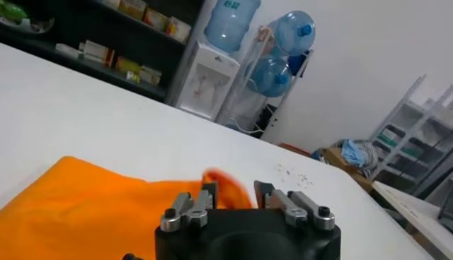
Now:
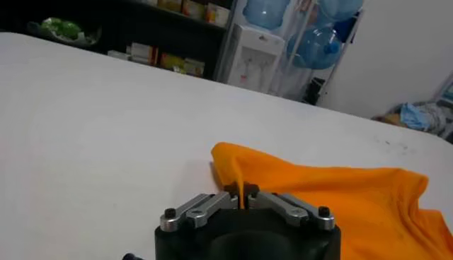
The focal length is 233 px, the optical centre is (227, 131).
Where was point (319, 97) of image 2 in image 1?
[268, 123]
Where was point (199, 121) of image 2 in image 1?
[78, 128]
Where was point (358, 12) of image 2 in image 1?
[308, 51]
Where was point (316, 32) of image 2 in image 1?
[270, 61]
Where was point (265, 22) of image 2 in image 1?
[223, 44]
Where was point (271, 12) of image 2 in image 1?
[230, 36]
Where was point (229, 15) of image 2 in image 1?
[189, 31]
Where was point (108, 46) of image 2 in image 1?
[59, 40]
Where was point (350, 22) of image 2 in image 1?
[300, 59]
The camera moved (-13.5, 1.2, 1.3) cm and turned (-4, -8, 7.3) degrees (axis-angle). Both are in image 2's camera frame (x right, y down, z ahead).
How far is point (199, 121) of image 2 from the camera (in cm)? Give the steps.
In image 1: (78, 128)
Lens distortion: small
Corrected for the turn = (78, 128) rotated by (4, 8, -7.3) degrees = (120, 128)
Parallax in x = 120 − 199 = -79 px
Pixels from centre = 120 − 227 = -107 px
Depth = (focal length × move right − pixels from centre × move ahead) ÷ parallax = (233 × (-13.5) − (-107) × 1.3) ÷ (-79) = (-3145.5 − (-139.1)) ÷ (-79) = -3006.4 ÷ (-79) = 38.1 cm
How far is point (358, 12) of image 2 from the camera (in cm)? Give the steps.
In image 1: (308, 51)
Lens distortion: small
Corrected for the turn = (308, 51) rotated by (4, 8, -7.3) degrees = (336, 14)
Parallax in x = 336 − 358 = -22 px
Pixels from centre = 336 − 227 = 109 px
Depth = (focal length × move right − pixels from centre × move ahead) ÷ parallax = (233 × (-13.5) − 109 × 1.3) ÷ (-22) = (-3145.5 − 141.7) ÷ (-22) = -3287.2 ÷ (-22) = 149.4 cm
